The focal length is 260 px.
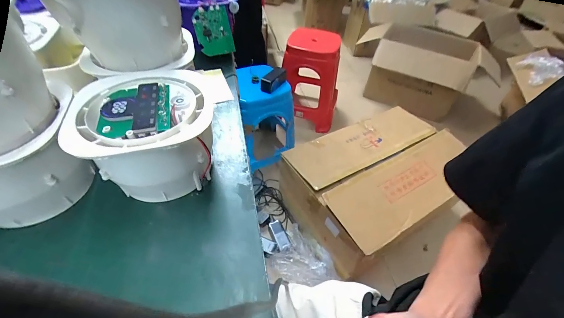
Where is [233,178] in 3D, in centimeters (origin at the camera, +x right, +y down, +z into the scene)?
(-6.1, 2.5, 33.2)

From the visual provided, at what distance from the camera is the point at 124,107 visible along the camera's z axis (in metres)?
0.266

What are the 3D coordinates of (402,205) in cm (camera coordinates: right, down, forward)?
(40.5, 15.4, 87.4)

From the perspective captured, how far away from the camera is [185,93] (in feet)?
0.956

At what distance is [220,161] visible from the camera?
0.351 metres

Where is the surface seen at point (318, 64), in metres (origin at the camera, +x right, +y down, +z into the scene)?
(0.201, -0.512, 1.422)

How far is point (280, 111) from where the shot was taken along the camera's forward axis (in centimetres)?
115.3

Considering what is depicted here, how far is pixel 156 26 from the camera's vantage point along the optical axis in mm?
293

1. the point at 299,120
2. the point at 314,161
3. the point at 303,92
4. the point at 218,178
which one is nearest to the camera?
the point at 218,178

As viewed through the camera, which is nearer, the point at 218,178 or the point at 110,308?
the point at 110,308

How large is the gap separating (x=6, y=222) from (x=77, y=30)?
0.686 feet

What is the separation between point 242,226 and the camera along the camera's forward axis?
29.2 centimetres

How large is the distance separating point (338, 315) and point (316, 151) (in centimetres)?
68.0

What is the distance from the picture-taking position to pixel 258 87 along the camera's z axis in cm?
106.1

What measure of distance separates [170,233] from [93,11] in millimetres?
236

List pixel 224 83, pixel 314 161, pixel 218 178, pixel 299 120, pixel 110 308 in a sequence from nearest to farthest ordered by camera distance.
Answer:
1. pixel 110 308
2. pixel 218 178
3. pixel 224 83
4. pixel 314 161
5. pixel 299 120

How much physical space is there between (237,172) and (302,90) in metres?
1.783

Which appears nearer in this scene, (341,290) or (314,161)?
(341,290)

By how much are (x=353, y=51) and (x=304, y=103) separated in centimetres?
84.9

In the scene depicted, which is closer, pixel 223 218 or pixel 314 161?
pixel 223 218

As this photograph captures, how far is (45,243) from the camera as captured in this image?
272 millimetres

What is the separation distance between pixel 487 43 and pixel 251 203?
251.7 cm

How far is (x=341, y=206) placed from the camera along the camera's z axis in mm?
832
